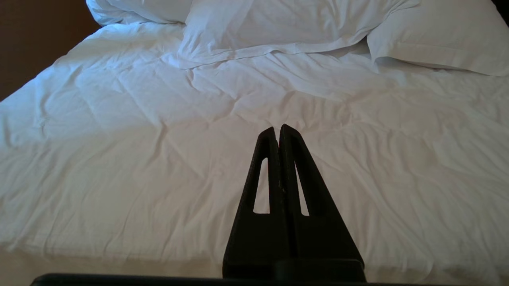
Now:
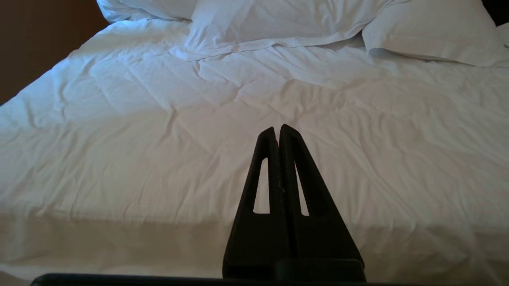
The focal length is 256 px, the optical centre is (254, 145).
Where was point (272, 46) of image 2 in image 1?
[270, 53]
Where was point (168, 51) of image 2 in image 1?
[160, 57]
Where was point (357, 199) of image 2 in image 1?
[365, 234]
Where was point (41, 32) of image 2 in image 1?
[31, 34]
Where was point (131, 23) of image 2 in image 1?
[122, 26]
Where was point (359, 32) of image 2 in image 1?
[364, 38]
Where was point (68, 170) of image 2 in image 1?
[44, 197]
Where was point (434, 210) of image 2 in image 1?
[452, 248]
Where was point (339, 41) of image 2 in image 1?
[343, 48]
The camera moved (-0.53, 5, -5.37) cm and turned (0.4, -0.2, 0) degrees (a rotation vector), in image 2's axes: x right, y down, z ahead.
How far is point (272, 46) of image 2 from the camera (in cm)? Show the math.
In image 1: (270, 53)
Lens distortion: small
With the camera's turn undone = (270, 53) rotated by (-0.4, 0.2, 0) degrees = (271, 55)
Disparity in y = 55 - 46 = 9 px, too small to triangulate
Depth by eye: about 92.5 cm
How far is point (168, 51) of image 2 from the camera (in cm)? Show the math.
In image 1: (160, 57)
Lens distortion: small
With the camera's turn undone = (160, 57) rotated by (-0.4, 0.2, 0) degrees = (161, 59)
Disparity in y = 59 - 51 = 8 px, too small to triangulate
Depth by eye: about 93.4 cm
